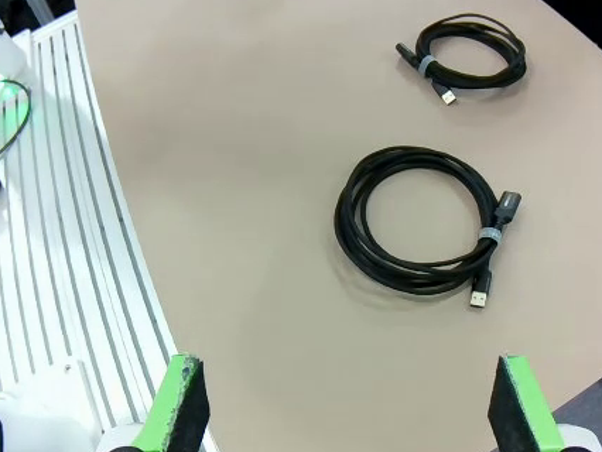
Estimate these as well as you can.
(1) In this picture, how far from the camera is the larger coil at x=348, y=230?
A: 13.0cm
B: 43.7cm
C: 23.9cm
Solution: B
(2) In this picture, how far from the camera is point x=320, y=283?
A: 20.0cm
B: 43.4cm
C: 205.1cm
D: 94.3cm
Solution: B
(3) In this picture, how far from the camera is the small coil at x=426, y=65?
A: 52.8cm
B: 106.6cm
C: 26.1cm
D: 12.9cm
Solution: A
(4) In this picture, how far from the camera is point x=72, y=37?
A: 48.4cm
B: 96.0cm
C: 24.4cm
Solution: B
